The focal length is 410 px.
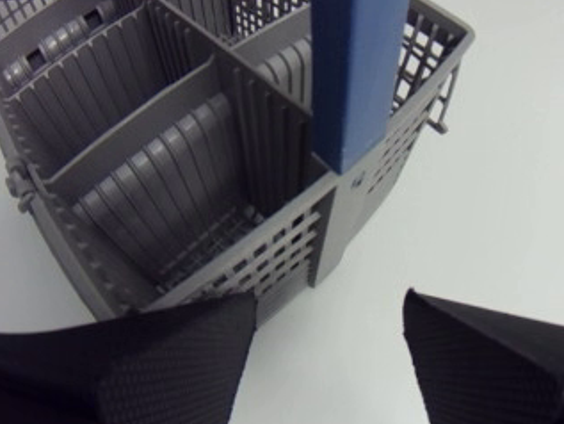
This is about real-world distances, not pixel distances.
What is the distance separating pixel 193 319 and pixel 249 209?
0.446 feet

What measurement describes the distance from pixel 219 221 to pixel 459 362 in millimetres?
149

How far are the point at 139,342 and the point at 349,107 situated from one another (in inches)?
2.66

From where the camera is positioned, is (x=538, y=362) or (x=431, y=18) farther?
(x=431, y=18)

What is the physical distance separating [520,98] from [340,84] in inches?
9.87

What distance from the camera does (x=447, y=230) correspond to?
0.717 ft

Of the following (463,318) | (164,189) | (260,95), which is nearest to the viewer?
(463,318)

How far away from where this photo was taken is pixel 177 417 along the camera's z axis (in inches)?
2.74

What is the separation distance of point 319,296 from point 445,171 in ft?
0.364

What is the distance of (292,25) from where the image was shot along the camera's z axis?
6.23 inches

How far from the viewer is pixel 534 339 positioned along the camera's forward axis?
0.059 metres

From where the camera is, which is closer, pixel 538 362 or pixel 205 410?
pixel 538 362

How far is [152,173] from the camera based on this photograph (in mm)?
152

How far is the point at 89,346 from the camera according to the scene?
0.059 meters

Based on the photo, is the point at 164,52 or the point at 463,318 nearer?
the point at 463,318

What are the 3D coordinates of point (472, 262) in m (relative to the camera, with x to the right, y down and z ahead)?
(0.107, 0.030, 0.210)

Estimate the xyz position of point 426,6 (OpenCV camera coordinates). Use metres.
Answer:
(0.054, -0.080, 0.135)

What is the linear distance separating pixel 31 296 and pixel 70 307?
31mm

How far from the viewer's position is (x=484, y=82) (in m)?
0.269

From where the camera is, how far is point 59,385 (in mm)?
44

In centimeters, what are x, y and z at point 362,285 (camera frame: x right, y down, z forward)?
(4.1, 3.9, 20.7)

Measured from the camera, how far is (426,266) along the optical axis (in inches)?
8.27

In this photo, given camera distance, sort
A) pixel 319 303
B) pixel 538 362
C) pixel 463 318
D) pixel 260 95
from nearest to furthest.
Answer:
pixel 538 362, pixel 463 318, pixel 260 95, pixel 319 303
